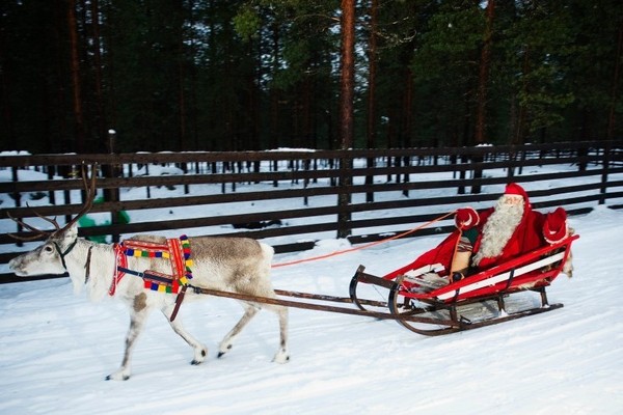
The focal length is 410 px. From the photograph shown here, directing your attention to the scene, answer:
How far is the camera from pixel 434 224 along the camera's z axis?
1037 cm

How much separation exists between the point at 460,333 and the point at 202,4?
91.5 ft

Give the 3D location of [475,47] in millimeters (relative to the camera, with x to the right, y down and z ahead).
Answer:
(5135, -5038, 12969)

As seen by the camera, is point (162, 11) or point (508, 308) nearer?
point (508, 308)

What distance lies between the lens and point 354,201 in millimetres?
15930

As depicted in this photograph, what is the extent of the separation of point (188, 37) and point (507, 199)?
27.4m

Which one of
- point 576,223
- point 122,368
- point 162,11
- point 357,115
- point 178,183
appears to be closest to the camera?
point 122,368

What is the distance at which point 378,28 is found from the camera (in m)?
15.1

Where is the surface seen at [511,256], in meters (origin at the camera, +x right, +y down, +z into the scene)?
(2.42, 0.60, 5.00)

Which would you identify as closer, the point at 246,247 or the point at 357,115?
the point at 246,247

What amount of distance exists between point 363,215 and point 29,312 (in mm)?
9764

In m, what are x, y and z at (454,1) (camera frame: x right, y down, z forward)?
(4.76, -6.87, 13.76)

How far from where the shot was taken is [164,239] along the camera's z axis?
4.10 metres

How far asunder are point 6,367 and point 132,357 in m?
1.19

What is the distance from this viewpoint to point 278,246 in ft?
25.3

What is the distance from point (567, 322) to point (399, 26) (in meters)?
12.7

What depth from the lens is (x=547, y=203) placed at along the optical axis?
10.4 m

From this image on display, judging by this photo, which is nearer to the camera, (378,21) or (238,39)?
(378,21)

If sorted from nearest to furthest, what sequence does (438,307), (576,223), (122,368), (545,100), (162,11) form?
1. (122,368)
2. (438,307)
3. (576,223)
4. (545,100)
5. (162,11)

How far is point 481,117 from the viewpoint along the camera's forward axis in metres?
14.6

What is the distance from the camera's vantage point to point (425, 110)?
147ft

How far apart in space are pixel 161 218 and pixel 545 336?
421 inches

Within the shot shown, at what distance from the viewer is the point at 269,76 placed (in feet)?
94.4
